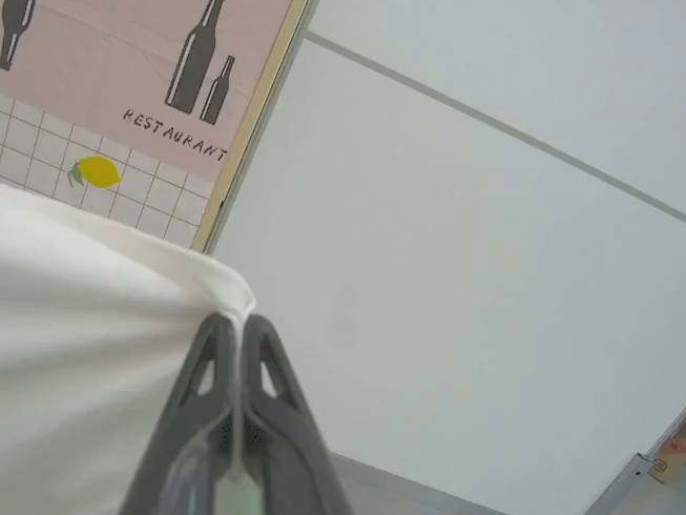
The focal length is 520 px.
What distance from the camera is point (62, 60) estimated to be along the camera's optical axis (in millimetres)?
735

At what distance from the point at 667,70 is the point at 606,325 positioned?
1.642 ft

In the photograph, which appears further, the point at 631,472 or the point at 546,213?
the point at 631,472

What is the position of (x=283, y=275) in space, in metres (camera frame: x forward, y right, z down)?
(1.076, -0.122, 0.039)

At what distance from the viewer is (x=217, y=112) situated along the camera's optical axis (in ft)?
2.649

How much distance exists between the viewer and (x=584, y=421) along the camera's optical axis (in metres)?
1.305

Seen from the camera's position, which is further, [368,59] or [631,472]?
[631,472]

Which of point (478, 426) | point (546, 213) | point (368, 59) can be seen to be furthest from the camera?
point (478, 426)

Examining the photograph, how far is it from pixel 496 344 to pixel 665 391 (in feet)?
1.338

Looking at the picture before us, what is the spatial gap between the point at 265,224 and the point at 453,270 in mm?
394

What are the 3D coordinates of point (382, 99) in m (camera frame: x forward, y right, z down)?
(0.994, 0.068, -0.286)

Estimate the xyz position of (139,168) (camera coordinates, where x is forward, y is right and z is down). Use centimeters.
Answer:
(80.7, -32.8, -14.7)

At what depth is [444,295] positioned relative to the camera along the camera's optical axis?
45.18 inches

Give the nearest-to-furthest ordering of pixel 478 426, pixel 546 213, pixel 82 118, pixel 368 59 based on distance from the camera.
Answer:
pixel 82 118, pixel 368 59, pixel 546 213, pixel 478 426

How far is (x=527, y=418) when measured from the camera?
128.3 cm

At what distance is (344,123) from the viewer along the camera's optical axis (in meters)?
0.995

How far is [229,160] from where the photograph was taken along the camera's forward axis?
0.832m

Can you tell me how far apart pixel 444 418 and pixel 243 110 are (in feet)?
2.749

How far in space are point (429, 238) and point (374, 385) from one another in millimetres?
353

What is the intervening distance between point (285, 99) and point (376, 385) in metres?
0.649

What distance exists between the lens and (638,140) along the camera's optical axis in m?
1.104

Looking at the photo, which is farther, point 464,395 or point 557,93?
point 464,395

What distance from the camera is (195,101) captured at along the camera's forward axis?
795 mm
